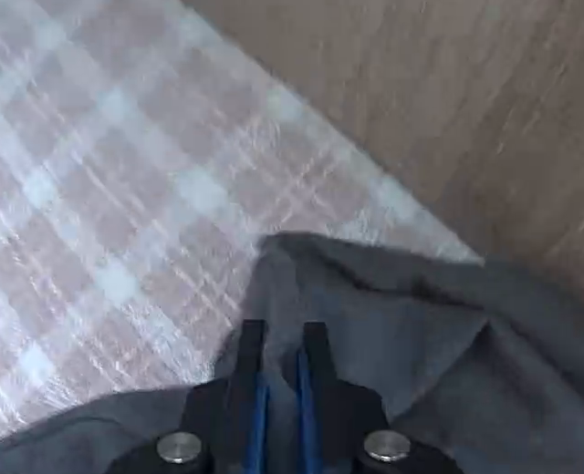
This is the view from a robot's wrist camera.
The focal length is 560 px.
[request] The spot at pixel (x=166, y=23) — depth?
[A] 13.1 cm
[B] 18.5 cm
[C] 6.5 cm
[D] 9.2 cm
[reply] [B] 18.5 cm
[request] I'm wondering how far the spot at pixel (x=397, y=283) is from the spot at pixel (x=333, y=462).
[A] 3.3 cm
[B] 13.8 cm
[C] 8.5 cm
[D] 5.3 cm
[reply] [C] 8.5 cm
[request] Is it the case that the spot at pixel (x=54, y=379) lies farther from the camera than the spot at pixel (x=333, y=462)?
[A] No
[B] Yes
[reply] [B] Yes
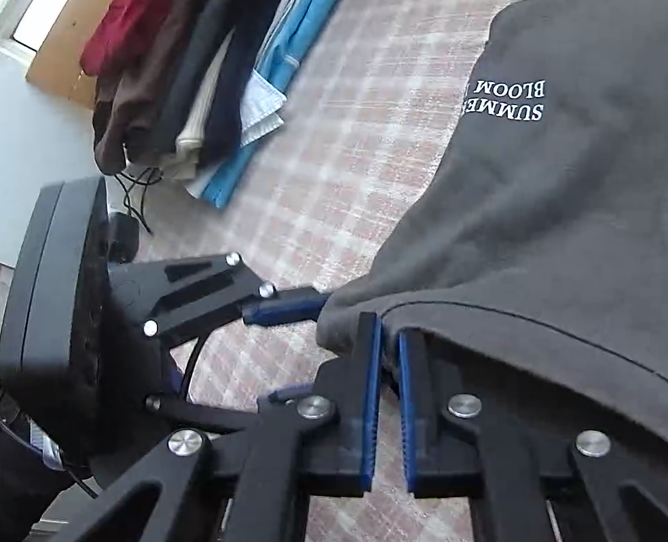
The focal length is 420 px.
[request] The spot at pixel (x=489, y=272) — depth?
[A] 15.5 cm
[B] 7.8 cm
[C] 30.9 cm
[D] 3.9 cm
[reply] [A] 15.5 cm
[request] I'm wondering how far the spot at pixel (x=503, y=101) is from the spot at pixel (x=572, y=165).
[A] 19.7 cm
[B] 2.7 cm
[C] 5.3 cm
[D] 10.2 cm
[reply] [C] 5.3 cm
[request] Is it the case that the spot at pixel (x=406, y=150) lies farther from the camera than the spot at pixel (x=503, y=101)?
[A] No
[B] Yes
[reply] [B] Yes
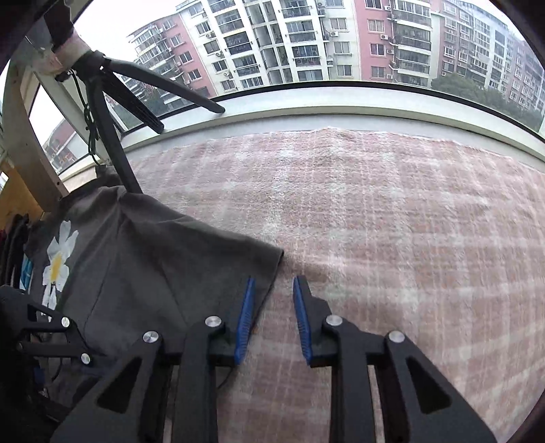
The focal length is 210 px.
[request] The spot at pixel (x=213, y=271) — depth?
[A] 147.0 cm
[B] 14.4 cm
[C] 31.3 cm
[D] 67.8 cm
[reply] [B] 14.4 cm
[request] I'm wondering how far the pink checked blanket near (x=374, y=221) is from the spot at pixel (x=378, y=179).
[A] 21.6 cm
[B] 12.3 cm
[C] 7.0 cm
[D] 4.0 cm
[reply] [D] 4.0 cm
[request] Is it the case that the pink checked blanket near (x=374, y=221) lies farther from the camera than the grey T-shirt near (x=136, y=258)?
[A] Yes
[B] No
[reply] [B] No
